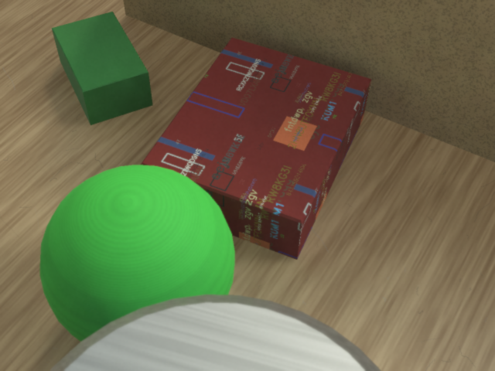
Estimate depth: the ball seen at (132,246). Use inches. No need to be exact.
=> 8 in
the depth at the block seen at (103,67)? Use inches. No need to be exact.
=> 12 in
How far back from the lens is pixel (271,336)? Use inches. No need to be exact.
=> 5 in
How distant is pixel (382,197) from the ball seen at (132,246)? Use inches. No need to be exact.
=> 5 in
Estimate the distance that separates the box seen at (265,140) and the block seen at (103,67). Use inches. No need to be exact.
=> 3 in
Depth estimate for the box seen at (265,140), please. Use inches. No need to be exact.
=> 10 in
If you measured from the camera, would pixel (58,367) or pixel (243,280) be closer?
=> pixel (58,367)
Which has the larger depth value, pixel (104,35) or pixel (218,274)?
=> pixel (104,35)
